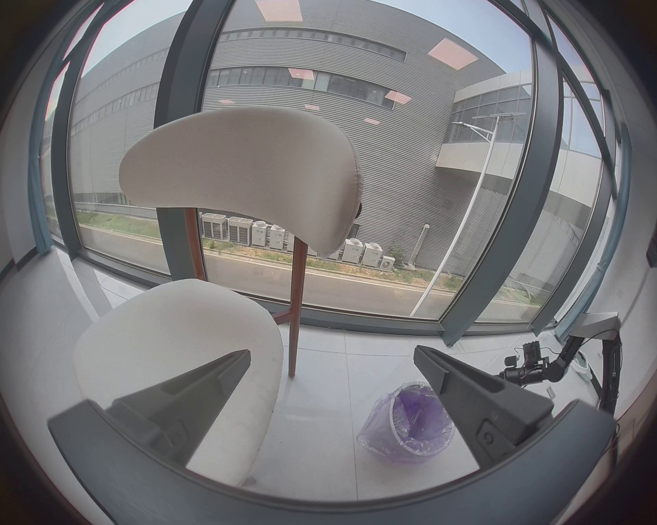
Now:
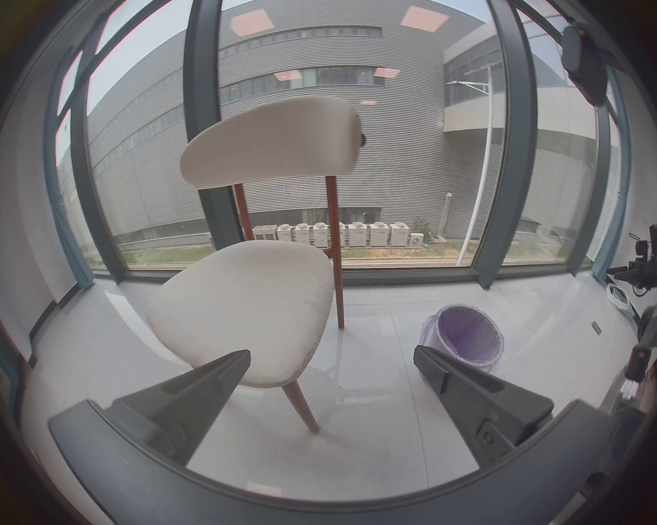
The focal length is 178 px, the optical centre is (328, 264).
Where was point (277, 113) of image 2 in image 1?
[248, 126]
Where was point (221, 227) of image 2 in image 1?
[172, 236]
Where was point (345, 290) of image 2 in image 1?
[302, 331]
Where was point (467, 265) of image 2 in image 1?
[434, 318]
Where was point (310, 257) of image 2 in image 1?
[257, 337]
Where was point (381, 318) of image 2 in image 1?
[335, 370]
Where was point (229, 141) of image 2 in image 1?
[179, 152]
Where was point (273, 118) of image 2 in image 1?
[240, 132]
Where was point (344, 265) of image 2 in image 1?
[307, 300]
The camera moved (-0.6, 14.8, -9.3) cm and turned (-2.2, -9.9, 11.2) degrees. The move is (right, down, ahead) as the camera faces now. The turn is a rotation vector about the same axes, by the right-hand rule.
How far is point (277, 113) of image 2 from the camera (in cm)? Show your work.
Same point in image 1: (248, 126)
Lens distortion: too large to triangulate
Depth by eye: about 31.4 cm
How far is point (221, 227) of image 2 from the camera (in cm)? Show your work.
Same point in image 1: (172, 236)
Lens distortion: too large to triangulate
Depth by eye: about 71.7 cm
